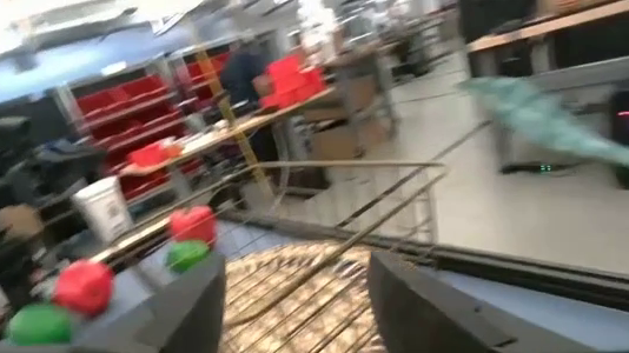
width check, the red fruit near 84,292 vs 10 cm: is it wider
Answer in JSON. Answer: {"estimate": false}
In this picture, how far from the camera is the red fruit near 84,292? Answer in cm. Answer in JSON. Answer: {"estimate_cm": 52.5}
